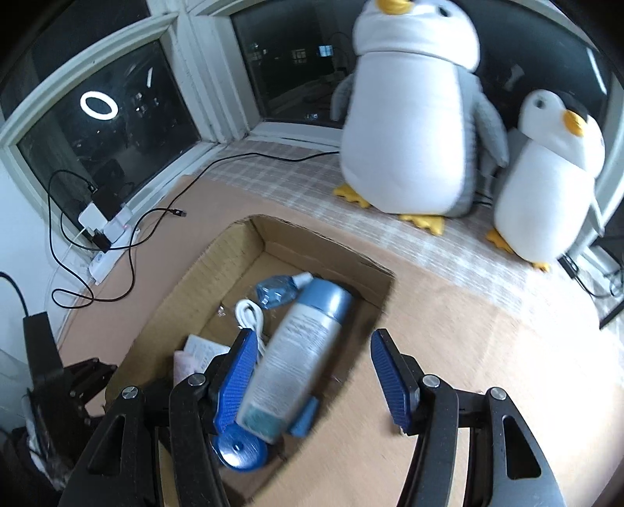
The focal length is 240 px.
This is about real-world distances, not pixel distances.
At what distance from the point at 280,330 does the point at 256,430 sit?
85 mm

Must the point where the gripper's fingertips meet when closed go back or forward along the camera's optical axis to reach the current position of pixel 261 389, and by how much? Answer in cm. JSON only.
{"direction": "forward", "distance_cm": 3.5}

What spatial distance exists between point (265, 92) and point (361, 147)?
0.350 meters

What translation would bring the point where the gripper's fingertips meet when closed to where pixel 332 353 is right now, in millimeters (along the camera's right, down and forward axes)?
(15, 36, 74)

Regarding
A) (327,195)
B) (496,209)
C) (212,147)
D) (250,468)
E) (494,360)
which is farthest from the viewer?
(212,147)

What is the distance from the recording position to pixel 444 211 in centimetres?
25.0

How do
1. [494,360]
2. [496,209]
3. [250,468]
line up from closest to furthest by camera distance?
[250,468], [494,360], [496,209]

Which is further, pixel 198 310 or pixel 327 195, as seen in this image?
pixel 327 195

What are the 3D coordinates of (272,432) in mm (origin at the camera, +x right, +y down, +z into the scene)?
(-31, 122, 151)

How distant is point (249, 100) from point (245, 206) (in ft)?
0.976

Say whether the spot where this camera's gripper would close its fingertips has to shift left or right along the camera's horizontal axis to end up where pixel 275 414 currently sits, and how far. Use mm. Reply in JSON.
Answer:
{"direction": "left", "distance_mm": 30}

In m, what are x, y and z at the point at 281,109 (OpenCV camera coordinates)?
(-0.071, -0.356, 0.440)

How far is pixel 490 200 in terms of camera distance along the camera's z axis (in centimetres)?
27.6

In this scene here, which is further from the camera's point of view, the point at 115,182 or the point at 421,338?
the point at 115,182

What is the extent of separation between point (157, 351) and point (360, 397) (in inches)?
7.88

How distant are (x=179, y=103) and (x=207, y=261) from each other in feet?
1.478

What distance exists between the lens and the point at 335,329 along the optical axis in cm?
19.2

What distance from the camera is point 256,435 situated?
152mm

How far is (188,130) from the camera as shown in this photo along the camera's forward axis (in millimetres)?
443

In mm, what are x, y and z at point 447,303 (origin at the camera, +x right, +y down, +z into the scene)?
(136, 33, 215)

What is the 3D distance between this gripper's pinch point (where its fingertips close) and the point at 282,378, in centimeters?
6.3

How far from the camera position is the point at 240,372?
87mm

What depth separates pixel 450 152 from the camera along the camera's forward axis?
19.0 centimetres

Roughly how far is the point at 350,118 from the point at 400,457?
34.8 centimetres

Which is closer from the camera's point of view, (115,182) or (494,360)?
(494,360)

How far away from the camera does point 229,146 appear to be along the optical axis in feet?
1.583

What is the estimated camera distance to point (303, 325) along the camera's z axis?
0.187 m
